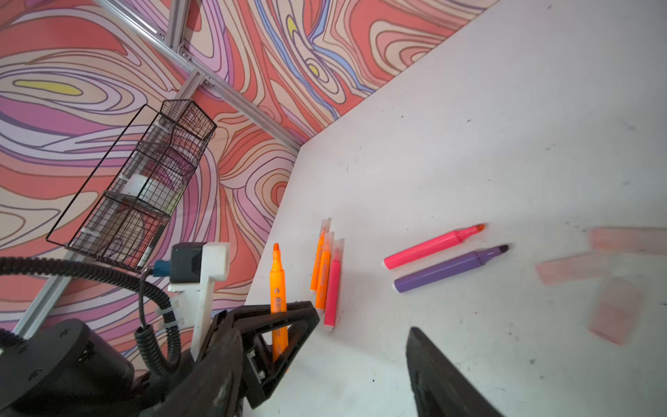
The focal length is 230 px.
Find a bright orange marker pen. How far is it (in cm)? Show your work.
Position in the image: (320, 299)
Opposite edges: (319, 309), (328, 233)
Span in the image = √((328 - 319)² + (309 - 233)²) = 77 px
Actual span ≈ 13.0 cm
Depth = focal length × actual span / span in the image = 230 × 13.0 / 77 = 38.8 cm
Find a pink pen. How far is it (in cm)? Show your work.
Position in the image: (450, 239)
Opposite edges: (383, 264), (484, 226)
Span in the image = √((484 - 383)² + (264 - 226)²) = 108 px
Actual span ≈ 11.9 cm
Depth = focal length × actual span / span in the image = 230 × 11.9 / 108 = 25.3 cm
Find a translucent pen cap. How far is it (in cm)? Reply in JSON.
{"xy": [337, 248], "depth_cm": 41.0}
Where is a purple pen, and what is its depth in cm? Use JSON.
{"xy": [473, 259], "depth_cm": 22.6}
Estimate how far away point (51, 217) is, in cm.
48.8
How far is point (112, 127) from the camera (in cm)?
57.5
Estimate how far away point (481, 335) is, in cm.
20.6
